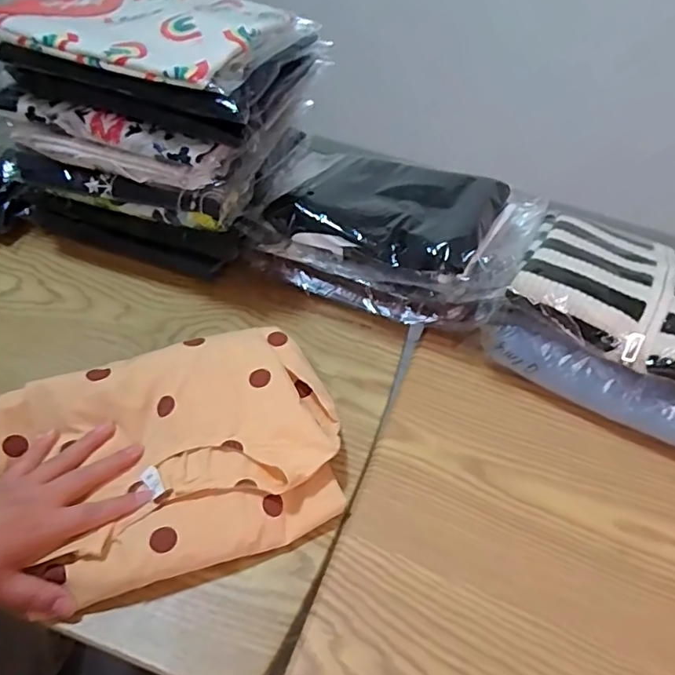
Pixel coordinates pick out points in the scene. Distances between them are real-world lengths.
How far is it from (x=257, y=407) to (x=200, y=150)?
237 millimetres

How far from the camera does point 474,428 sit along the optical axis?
0.51 meters

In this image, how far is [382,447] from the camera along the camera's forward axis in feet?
1.62

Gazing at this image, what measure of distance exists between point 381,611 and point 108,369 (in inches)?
11.65

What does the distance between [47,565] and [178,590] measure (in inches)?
3.74

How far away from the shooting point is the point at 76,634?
38.0 cm

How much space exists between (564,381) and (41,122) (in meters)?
0.57

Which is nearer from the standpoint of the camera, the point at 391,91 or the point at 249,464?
the point at 249,464

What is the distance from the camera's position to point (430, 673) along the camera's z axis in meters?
0.38

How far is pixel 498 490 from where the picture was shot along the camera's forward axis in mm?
477

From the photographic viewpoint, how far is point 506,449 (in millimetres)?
502

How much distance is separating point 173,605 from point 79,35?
1.620 ft

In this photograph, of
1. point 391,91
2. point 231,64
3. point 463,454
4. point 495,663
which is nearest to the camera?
point 495,663

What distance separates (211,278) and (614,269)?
40.9cm

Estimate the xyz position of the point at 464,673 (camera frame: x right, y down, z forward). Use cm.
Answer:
(9.0, 23.8, 38.1)

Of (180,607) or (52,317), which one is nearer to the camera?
(180,607)

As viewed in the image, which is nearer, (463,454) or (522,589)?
(522,589)

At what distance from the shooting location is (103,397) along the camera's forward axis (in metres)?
0.45

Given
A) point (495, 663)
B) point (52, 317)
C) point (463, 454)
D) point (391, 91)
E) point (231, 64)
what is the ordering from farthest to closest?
1. point (391, 91)
2. point (52, 317)
3. point (463, 454)
4. point (231, 64)
5. point (495, 663)

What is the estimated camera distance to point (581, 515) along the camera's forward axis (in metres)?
0.47

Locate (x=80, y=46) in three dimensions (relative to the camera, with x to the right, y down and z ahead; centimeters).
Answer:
(-22.6, -25.5, 46.9)

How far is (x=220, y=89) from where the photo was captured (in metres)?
0.44

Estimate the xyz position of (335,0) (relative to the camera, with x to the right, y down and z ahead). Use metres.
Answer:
(-0.003, -0.414, 0.665)
